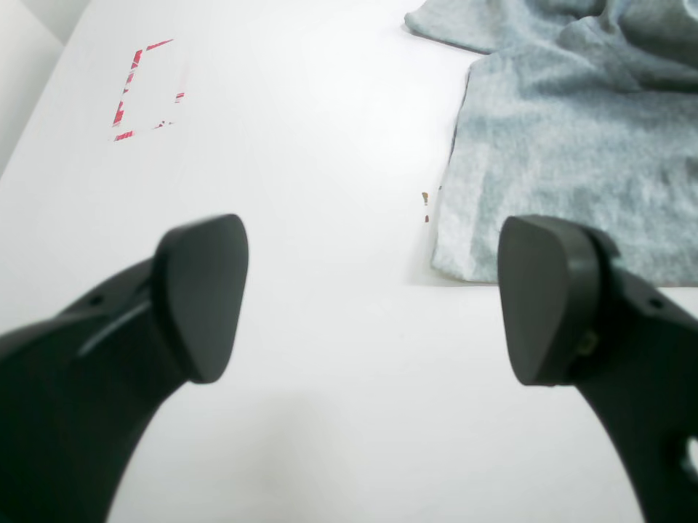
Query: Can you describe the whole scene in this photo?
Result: A mostly bare white surface has a grey-blue piece of fabric lying partly crumpled at the upper right. Broken red marks form a rough outline at the upper left, and two dark gripper fingers reach in from the left and right sides.
Query: what's the real distance the tape at pixel [137, 59] to the surface at [389, 430]
[m] Return JSON.
Result: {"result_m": 0.517}
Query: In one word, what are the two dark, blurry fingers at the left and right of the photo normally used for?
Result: Gripping
Query: How far does the tape at pixel [137, 59] lie from the point of view of this shot? [m] Return JSON.
Result: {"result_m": 0.492}
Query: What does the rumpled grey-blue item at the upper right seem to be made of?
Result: It seems to be made of soft woven or knitted fabric.
Query: What's the as-the-crow-flies distance from the surface at [299, 33] to the surface at [410, 425]? [m] Return JSON.
Result: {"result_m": 0.368}
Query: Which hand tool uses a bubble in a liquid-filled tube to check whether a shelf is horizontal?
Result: A spirit level
Query: Find the real distance, not the image one, between the surface at [696, 253] and the surface at [97, 70]. [m] Return JSON.
Result: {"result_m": 0.628}
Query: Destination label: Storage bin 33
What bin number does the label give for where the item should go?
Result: The label says the item should go in bin 33.
